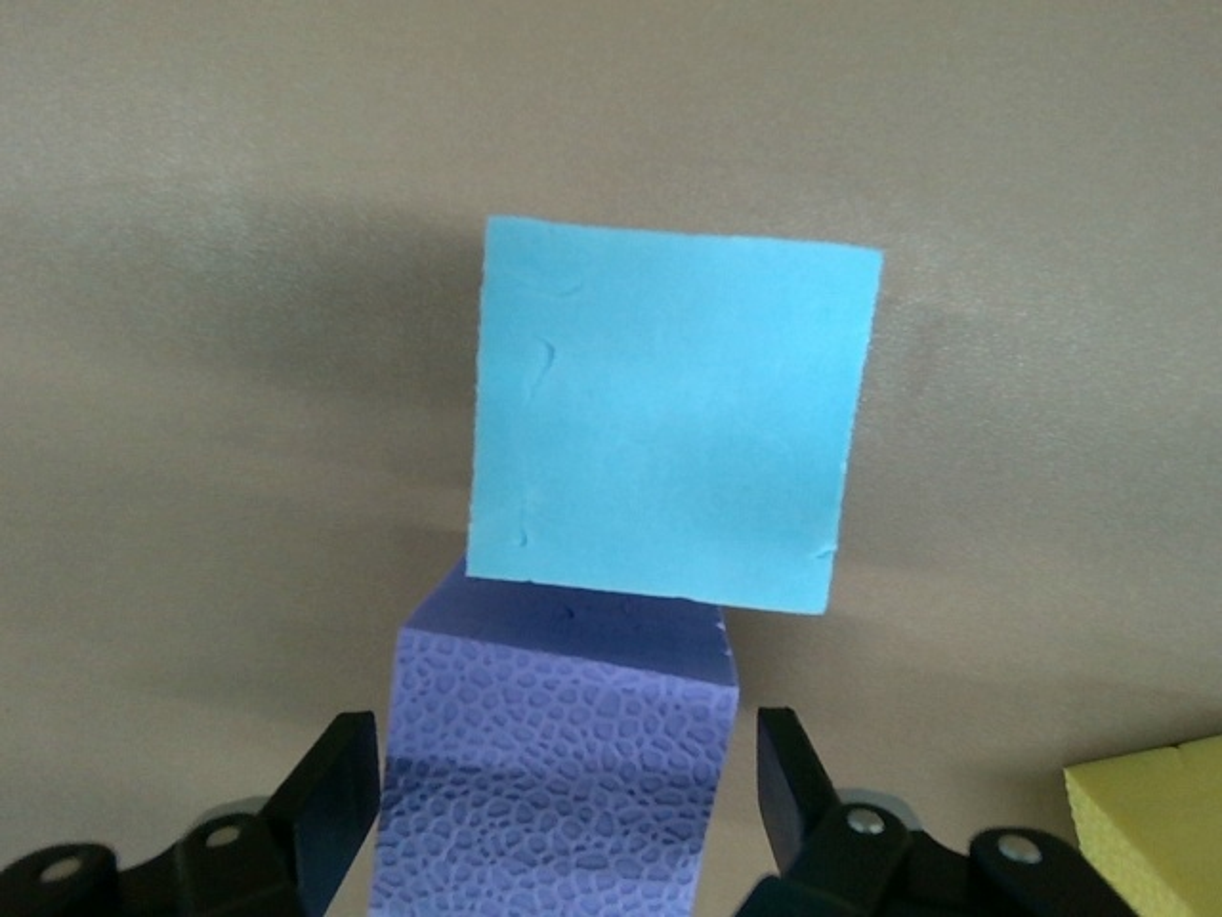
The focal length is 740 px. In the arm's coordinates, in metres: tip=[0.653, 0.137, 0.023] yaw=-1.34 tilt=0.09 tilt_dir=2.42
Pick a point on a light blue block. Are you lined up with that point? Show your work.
Light blue block: at (673, 377)
Going straight down, the gripper lands at: (567, 730)
Gap right in the image ≈ 0.023 m
Gap up in the image ≈ 0.080 m
Image right, in the arm's axes = (cos(yaw), sin(yaw)) = (cos(-1.34), sin(-1.34)) = (0.229, -0.973)
Image up, in the arm's axes = (-sin(yaw), cos(yaw)) = (0.973, 0.229)
Move = gap right × image right + gap up × image up = 0.023 × (0.229, -0.973) + 0.080 × (0.973, 0.229) = (0.083, -0.004) m
New position = tip + move = (0.653, 0.137) + (0.083, -0.004) = (0.736, 0.133) m
Length of the move = √(0.083² + (-0.004)²) = 0.083 m
Lined up (within 0.02 m)? 0.083 ≥ 0.02, so no
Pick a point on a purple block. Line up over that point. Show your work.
Purple block: at (562, 717)
Going straight down, the gripper lands at: (567, 730)
Gap right in the image ≈ 0.004 m
Gap up in the image ≈ 0.022 m
Image right, in the arm's axes = (cos(yaw), sin(yaw)) = (cos(-1.34), sin(-1.34)) = (0.229, -0.973)
Image up, in the arm's axes = (-sin(yaw), cos(yaw)) = (0.973, 0.229)
Move = gap right × image right + gap up × image up = 0.004 × (0.229, -0.973) + 0.022 × (0.973, 0.229) = (0.022, 0.001) m
New position = tip + move = (0.653, 0.137) + (0.022, 0.001) = (0.675, 0.138) m
Length of the move = √(0.022² + 0.001²) = 0.022 m
Lined up before the move (within 0.02 m)? 0.022 ≥ 0.02, so no
